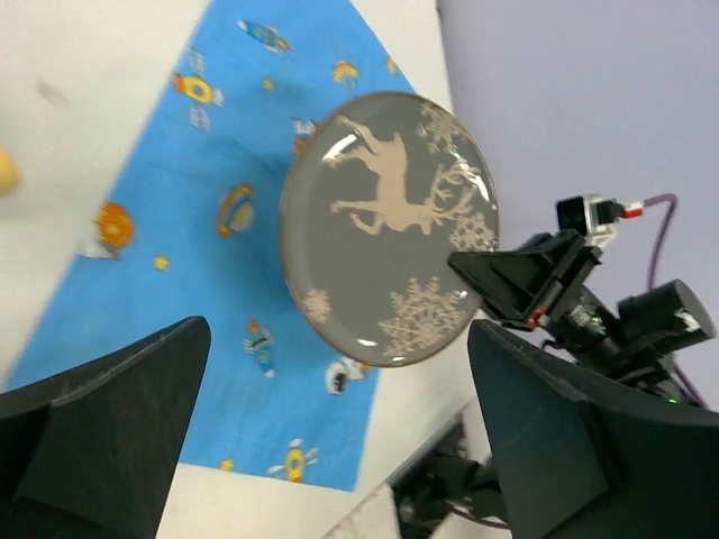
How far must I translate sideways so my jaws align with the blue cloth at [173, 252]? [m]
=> 0.141 metres to the left
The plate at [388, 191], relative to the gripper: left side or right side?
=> right
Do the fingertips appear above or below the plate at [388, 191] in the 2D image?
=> below
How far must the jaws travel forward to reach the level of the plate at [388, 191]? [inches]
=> 7.3 inches
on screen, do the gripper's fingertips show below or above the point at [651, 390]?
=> above
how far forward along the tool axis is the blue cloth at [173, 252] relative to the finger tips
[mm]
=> 155 millimetres
